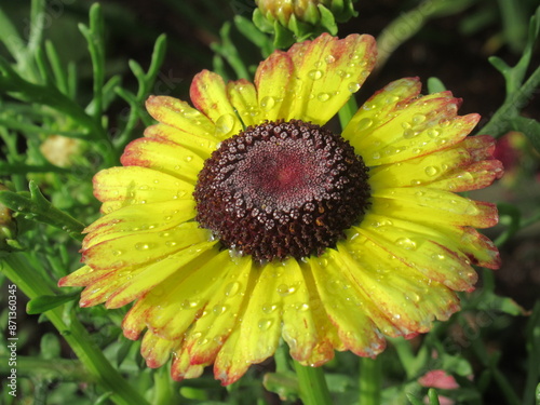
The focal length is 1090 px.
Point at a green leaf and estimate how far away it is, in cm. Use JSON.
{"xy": [49, 302], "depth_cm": 14.4}
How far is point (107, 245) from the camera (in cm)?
13.8
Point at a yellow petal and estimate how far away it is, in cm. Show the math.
Location: (406, 124)
Endpoints: (343, 135), (477, 115)
Apparent span = √((477 - 343)² + (135 - 115)²) = 135 px
Real span ≈ 1.8 cm
Depth = focal length × real span / apparent span = 1090 × 1.8 / 135 = 14.5 cm
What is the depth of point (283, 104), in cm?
15.5
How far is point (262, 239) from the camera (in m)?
0.14
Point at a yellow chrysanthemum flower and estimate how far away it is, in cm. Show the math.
Location: (289, 216)
Endpoints: (59, 284), (497, 161)
Apparent span = √((497 - 59)² + (284 - 161)²) = 455 px
Real span ≈ 6.0 cm
Depth = focal length × real span / apparent span = 1090 × 6.0 / 455 = 14.4 cm
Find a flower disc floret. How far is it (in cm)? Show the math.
Location: (281, 191)
Endpoints: (197, 200), (365, 180)
Apparent span = √((365 - 197)² + (200 - 180)²) = 169 px
Real span ≈ 2.3 cm
Depth = focal length × real span / apparent span = 1090 × 2.3 / 169 = 14.8 cm
